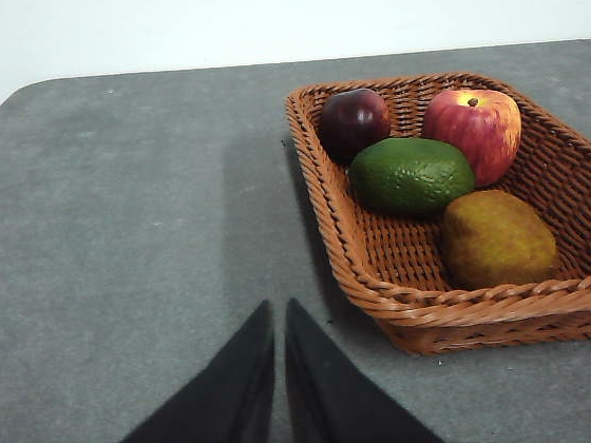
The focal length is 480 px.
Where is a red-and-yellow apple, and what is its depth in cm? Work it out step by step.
Location: (473, 130)
Opposite edges: (441, 92), (513, 159)
Size in pixels = √((513 − 441)² + (159 − 92)²) = 98 px
Actual size ≈ 7.3 cm
Depth = focal length × actual size / size in pixels = 480 × 7.3 / 98 = 35.8 cm
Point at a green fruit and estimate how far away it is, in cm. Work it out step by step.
Location: (412, 173)
Opposite edges: (348, 177), (474, 177)
Size in pixels = 474 − 348 = 126 px
Actual size ≈ 8.5 cm
Depth = focal length × actual size / size in pixels = 480 × 8.5 / 126 = 32.4 cm
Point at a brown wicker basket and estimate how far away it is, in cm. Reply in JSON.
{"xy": [431, 316], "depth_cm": 20.3}
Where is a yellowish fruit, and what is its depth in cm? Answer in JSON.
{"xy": [499, 238], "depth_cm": 25.5}
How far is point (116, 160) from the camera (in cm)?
46.3
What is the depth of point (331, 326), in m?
0.275
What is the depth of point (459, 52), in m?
0.726
